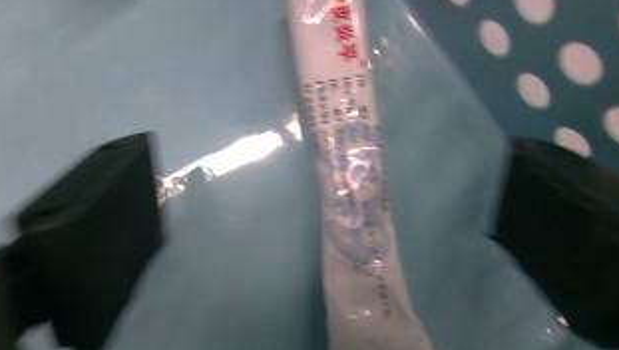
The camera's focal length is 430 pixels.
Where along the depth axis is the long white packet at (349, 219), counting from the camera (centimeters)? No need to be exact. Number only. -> 10
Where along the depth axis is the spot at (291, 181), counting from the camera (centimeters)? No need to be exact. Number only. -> 12
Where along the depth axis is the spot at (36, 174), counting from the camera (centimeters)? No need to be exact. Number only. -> 12
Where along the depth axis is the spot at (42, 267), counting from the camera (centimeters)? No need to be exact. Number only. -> 6
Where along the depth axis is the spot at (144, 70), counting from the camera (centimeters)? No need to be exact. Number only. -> 12
